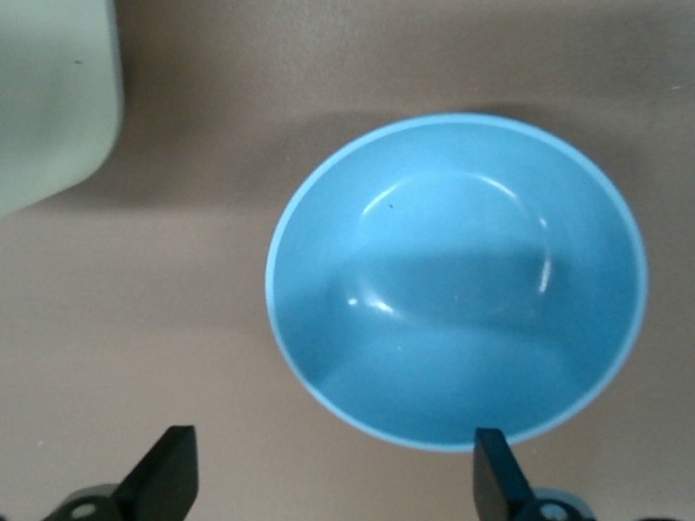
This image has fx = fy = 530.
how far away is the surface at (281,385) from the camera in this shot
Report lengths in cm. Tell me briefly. The surface at (281,385) sits about 27.8 centimetres away.
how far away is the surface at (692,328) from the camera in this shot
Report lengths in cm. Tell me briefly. The surface at (692,328) sits about 23.7 centimetres away.
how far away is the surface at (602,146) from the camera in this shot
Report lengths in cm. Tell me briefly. The surface at (602,146) sits about 21.2 centimetres away.
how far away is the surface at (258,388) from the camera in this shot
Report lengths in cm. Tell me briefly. The surface at (258,388) sits about 28.0 centimetres away.
